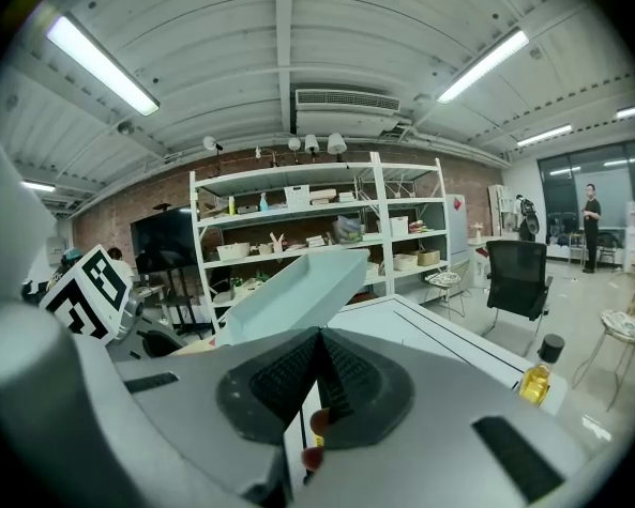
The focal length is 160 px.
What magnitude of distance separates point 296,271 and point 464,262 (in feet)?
6.592

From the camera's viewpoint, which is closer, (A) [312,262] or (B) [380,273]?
(A) [312,262]

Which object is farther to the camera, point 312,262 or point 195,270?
point 195,270

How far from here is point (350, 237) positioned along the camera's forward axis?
1.587 m

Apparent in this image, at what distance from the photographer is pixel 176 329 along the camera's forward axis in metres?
1.941

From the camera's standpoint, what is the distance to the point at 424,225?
1.838 m

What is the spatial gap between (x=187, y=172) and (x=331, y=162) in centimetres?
225.9

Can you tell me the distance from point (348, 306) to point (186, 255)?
2.034 metres

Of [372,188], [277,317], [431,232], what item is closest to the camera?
[277,317]

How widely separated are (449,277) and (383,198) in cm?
127.0

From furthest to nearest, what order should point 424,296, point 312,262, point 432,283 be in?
1. point 424,296
2. point 432,283
3. point 312,262

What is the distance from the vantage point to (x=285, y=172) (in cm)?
157.2

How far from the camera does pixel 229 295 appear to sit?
1.601 meters

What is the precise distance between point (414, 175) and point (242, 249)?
2511 millimetres

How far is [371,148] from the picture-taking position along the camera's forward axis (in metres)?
2.263

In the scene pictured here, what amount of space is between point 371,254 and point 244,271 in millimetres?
1856

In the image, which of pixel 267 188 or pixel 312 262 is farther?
pixel 267 188

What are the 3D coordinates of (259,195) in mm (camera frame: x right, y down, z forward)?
(-808, -821, 2107)

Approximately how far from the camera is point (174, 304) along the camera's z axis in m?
1.658

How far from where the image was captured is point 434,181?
2442mm

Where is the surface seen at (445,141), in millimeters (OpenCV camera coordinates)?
(2191, -1909, 1964)

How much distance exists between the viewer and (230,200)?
1601 mm

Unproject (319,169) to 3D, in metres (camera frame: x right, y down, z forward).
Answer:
(0.022, -0.895, 1.588)
